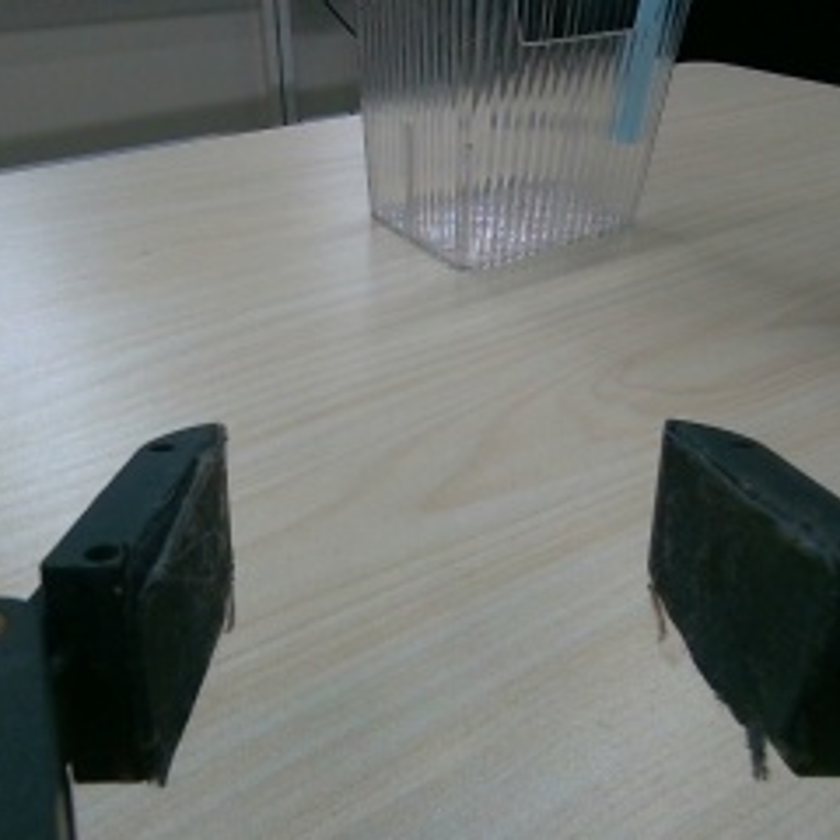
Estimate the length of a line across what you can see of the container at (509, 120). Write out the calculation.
Physical size ≈ 12.1 cm
Edge pixels: (365, 134), (656, 134)
Size in pixels = 656 - 365 = 291 px
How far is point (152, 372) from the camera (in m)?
0.25
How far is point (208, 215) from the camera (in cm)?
36.1
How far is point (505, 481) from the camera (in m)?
0.20
